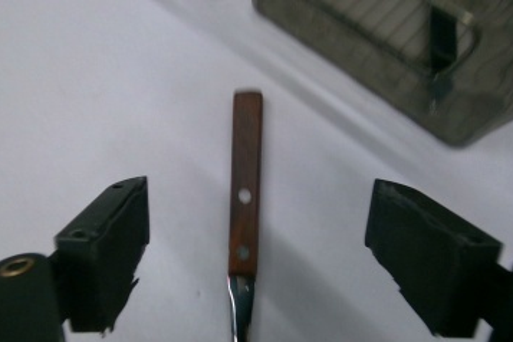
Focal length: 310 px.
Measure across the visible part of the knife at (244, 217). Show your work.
Physical size ≈ 1.3 cm
Edges: (231, 217), (258, 218)
Size in the image = √((258 − 231)² + (218 − 217)²) = 27 px
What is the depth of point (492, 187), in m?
0.16
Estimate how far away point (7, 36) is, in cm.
20.7
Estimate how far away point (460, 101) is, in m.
0.14
